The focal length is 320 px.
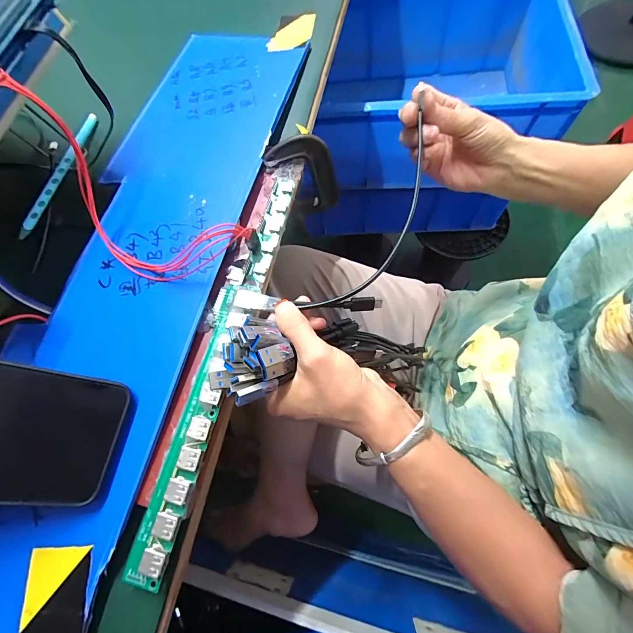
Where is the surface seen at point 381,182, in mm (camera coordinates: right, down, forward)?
(124, -257, 627)

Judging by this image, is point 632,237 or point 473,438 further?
point 473,438

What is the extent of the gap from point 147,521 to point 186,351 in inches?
4.38

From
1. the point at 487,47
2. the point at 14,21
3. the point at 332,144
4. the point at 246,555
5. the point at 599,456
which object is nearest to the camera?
the point at 599,456

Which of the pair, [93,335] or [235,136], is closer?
[93,335]

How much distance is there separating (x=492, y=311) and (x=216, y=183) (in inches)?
14.12

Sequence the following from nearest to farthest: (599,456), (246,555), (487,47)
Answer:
1. (599,456)
2. (246,555)
3. (487,47)

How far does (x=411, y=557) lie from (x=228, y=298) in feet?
2.186

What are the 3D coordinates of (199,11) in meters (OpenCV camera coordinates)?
(-0.183, -0.475, 0.514)

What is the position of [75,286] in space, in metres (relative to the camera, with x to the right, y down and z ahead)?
(-0.198, -0.024, 0.265)

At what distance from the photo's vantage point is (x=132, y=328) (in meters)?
0.250

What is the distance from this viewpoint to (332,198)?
0.342 m

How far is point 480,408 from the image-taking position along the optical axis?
33.6cm

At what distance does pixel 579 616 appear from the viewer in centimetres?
18.2

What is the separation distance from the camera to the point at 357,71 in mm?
743

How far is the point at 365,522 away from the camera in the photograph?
2.408 feet

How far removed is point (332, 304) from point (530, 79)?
61.9 cm

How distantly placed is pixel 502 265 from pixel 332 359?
92.1 cm

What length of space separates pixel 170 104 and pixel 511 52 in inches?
28.84

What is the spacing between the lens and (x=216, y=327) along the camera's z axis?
245 millimetres

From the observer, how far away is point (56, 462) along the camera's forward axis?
7.72 inches

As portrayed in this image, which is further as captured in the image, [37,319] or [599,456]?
[37,319]

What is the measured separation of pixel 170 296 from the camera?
0.253 m
